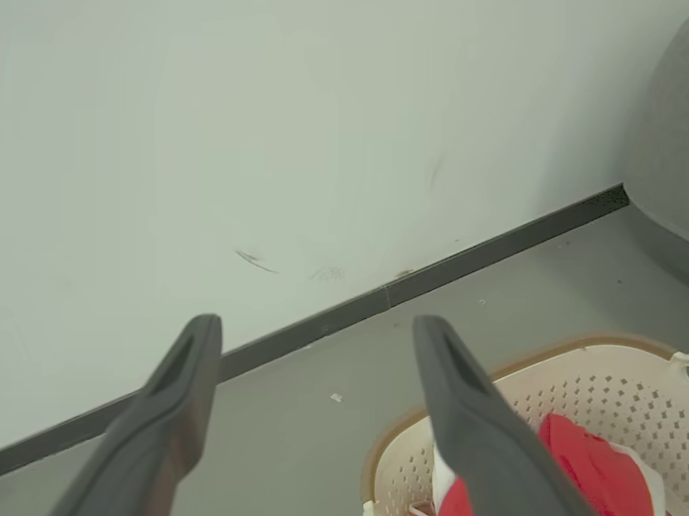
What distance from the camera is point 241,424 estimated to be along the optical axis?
617 millimetres

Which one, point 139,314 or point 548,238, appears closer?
point 139,314

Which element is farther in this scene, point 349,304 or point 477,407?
point 349,304

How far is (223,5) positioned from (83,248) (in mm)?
294

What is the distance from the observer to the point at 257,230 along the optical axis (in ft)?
1.920

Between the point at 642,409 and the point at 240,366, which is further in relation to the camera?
the point at 240,366

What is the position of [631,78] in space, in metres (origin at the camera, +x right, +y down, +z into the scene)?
(0.375, -0.235, 0.640)

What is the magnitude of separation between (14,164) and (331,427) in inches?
17.49

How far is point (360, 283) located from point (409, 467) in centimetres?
31.5

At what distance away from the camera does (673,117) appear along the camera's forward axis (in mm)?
509

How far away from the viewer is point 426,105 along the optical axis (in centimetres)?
56.4

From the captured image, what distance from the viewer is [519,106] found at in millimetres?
607

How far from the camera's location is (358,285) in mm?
697

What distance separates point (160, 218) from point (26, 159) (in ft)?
0.457

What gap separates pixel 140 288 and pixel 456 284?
438 millimetres

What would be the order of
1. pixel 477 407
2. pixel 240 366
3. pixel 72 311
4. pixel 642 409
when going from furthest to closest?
pixel 240 366
pixel 72 311
pixel 642 409
pixel 477 407

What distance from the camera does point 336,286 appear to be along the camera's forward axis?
2.244ft

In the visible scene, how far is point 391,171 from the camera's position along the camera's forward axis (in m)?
0.600

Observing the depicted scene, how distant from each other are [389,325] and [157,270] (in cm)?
32.1

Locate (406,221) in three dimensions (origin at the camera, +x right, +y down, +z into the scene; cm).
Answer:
(8.4, -4.9, 65.6)

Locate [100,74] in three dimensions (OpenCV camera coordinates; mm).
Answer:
(-222, -167, 432)

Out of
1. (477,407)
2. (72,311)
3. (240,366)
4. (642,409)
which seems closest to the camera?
(477,407)

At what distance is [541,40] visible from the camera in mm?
563
